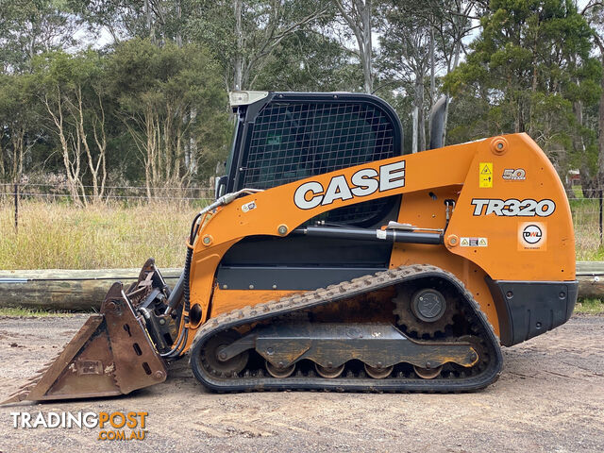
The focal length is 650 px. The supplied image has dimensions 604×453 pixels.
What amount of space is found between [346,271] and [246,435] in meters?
1.54

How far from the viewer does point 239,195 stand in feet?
15.8

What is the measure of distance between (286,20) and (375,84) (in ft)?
30.0

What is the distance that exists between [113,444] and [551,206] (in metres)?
3.32

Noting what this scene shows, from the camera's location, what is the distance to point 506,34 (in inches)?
896

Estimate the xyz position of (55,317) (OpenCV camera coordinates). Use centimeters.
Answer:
(-297, 109, 783)

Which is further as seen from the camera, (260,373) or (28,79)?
(28,79)

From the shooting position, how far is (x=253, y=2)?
30188 millimetres

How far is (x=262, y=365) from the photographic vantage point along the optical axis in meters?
4.85

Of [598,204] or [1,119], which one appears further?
[1,119]

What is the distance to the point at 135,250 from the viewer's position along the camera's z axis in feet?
33.0

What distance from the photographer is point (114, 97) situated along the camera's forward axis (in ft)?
88.4

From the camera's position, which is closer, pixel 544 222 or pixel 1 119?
pixel 544 222

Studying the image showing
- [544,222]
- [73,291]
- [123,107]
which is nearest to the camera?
[544,222]

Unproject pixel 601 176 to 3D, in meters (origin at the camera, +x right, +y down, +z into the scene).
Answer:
(11.09, -1.87, 24.11)

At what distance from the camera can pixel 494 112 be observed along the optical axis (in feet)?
73.3

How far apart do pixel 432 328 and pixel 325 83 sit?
29.3 meters

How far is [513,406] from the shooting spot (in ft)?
14.4

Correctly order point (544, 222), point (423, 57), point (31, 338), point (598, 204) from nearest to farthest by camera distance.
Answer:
point (544, 222), point (31, 338), point (598, 204), point (423, 57)

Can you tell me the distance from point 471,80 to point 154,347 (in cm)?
2112

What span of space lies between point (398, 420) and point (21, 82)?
26935 mm

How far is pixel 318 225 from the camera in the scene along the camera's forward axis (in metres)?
4.86

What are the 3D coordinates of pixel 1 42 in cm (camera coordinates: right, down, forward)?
(-1603, -979, 3475)
